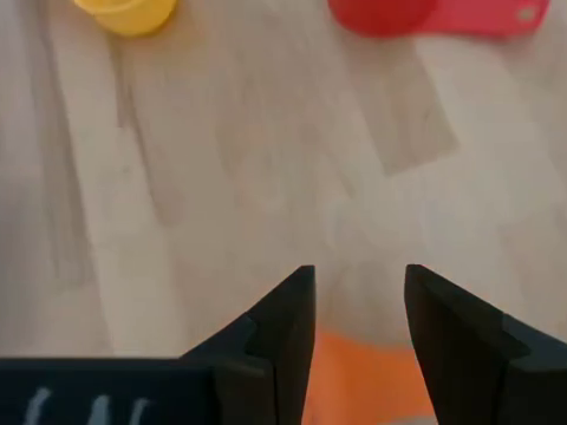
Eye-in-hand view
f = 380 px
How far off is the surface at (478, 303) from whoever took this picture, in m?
0.075 meters
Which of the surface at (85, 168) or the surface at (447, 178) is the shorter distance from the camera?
the surface at (447, 178)
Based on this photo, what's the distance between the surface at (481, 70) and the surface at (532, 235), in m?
0.105 meters
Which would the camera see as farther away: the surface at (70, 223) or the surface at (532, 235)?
the surface at (70, 223)
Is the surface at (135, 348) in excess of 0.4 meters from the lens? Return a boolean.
false
